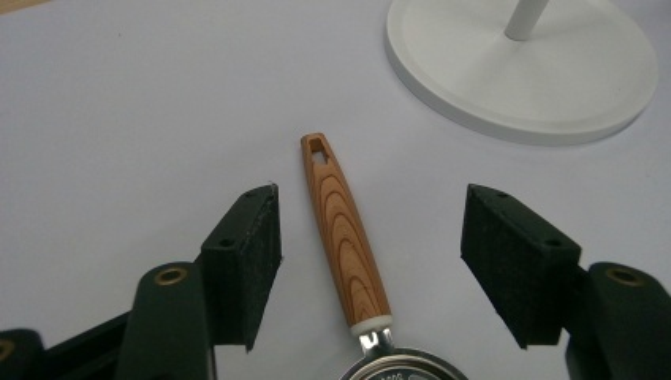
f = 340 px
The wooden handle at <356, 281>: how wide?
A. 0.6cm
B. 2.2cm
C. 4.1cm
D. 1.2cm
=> B
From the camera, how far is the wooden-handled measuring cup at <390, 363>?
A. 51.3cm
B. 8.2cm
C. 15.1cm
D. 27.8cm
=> C
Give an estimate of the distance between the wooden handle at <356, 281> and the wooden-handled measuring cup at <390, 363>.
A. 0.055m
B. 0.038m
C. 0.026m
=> B
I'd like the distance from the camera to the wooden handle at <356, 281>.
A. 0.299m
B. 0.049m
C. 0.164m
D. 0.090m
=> C
